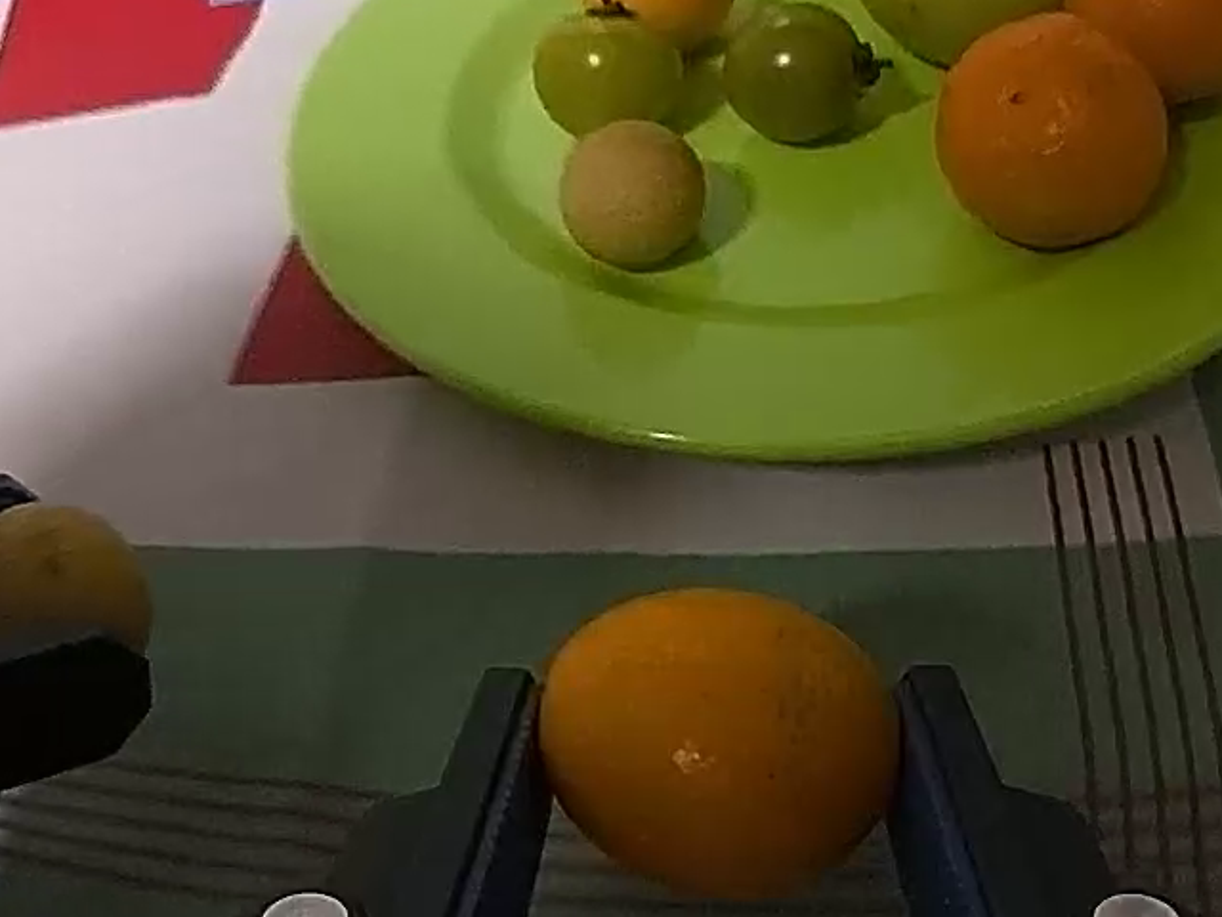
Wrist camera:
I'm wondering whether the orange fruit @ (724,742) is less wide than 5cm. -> yep
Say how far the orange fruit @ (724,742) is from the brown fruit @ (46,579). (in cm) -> 8.3cm
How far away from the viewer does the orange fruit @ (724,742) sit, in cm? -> 10.0cm
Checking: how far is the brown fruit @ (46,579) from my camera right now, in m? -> 0.121m
